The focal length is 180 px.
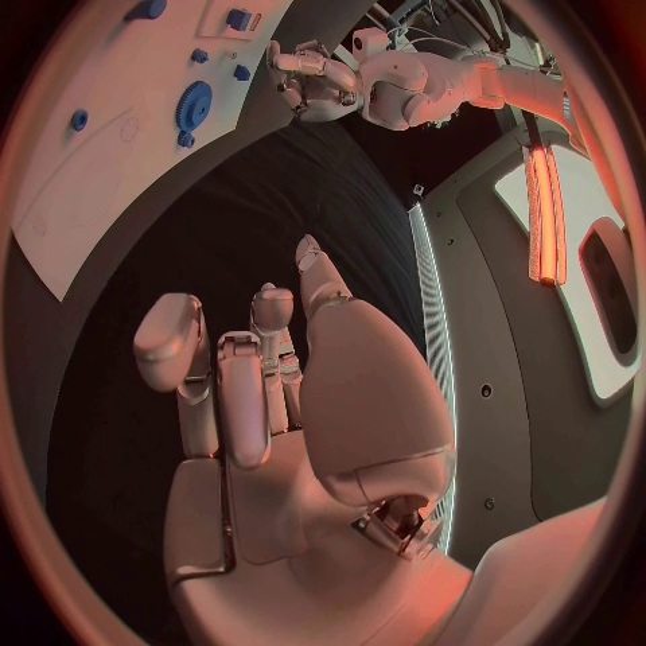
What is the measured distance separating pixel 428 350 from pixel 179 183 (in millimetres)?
1743

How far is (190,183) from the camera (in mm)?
274

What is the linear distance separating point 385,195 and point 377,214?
0.65 metres

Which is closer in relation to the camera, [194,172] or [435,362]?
[194,172]

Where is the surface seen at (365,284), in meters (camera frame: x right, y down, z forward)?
(0.306, -0.194, 1.137)

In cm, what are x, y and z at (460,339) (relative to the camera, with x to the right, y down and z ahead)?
(119.3, 11.7, 123.3)

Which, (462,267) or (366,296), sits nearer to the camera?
(366,296)

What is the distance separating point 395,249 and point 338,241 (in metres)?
0.85

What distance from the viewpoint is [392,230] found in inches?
68.64

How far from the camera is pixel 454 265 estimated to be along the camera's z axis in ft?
5.17

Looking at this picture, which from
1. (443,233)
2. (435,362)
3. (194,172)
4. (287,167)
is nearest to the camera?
(194,172)

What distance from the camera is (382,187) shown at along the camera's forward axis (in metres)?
2.05

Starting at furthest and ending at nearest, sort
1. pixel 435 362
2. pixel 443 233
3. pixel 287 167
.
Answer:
pixel 443 233 → pixel 435 362 → pixel 287 167

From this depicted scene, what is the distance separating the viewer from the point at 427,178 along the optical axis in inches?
91.43

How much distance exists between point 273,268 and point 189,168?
514 millimetres

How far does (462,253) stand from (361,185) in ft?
4.06

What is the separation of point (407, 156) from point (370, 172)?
940 mm

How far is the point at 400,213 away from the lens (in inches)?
86.07

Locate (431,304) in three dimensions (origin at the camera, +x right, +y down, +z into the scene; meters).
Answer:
(1.130, -0.139, 1.598)

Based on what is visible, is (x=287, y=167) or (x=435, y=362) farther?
(x=435, y=362)

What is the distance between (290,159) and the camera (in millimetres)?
1027

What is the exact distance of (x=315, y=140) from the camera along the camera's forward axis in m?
1.33

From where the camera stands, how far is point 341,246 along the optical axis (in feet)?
3.56
